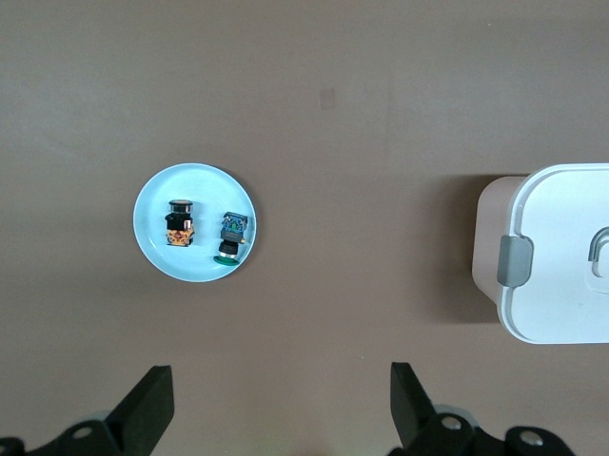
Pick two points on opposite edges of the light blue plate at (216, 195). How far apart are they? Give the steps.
Physical span ≈ 18.4 cm
Edge pixels: (195, 163), (195, 281)
Span in pixels = 281 - 163 = 118 px
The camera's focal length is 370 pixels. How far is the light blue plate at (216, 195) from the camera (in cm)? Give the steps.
Distance = focal length · physical span / span in pixels = 370 · 18.4 / 118 = 57.7 cm
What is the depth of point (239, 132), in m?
0.556
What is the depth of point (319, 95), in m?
0.550
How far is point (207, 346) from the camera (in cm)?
62.5
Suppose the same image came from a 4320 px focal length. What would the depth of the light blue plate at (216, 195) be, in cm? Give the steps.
Distance = focal length · physical span / span in pixels = 4320 · 18.4 / 118 = 673.6 cm
